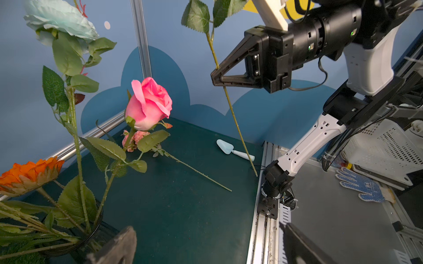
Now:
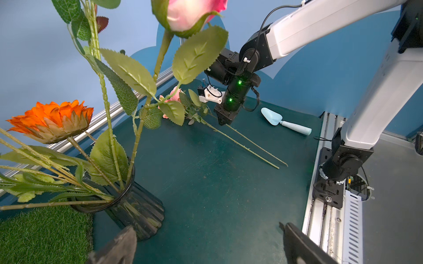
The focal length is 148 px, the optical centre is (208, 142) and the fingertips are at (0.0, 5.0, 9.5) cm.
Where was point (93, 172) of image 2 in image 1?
[60, 217]
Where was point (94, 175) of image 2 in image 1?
[61, 219]
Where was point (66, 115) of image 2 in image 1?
[42, 171]
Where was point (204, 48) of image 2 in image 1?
[157, 136]
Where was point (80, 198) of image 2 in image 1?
[47, 244]
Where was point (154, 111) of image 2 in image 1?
[124, 166]
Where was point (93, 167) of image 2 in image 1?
[60, 212]
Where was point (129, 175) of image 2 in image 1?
[97, 215]
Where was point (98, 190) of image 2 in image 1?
[65, 234]
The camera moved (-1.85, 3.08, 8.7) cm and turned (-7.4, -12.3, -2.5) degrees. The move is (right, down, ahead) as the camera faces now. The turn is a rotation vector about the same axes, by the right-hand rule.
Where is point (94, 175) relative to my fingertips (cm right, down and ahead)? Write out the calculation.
Match in image 1: (61, 219)
Lens distortion: small, but non-square pixels can throw off triangulation
Depth by eye ≈ 24.7 cm
Right of the camera ≈ -19.0 cm
Down from the camera ≈ 5.0 cm
Offset = (right, down, depth) - fingertips = (-19.0, 5.0, 24.7) - (0.0, 5.0, 9.5) = (-19.0, 0.0, 15.2) cm
Would the fingertips close on that exact spot? no
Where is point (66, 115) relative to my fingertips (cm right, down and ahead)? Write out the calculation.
Match in image 1: (42, 171)
Lens distortion: small
Without the rotation = (42, 171) rotated by (7.4, 12.3, 2.5) degrees = (101, 143)
Disparity in x = 101 - 66 = 35 px
Pixels from centre = 101 - 208 = -107 px
Depth = (focal length * move right - pixels from centre * move ahead) / disparity = (148 * (-1.85) - (-107) * 8.7) / 35 = (-273.8 - (-930.9)) / 35 = 657.1 / 35 = 18.8 cm
Right of the camera = (x - centre x) * depth / focal length = (66 - 208) * 18.8 / 148 = -18.0 cm
Down from the camera = (y - centre y) * depth / focal length = (115 - 142) * 18.8 / 148 = -3.4 cm
Offset = (right, down, depth) - fingertips = (-18.0, -3.4, 18.8) - (0.0, 5.0, 9.5) = (-18.0, -8.4, 9.3) cm
Would the fingertips close on that exact spot? no
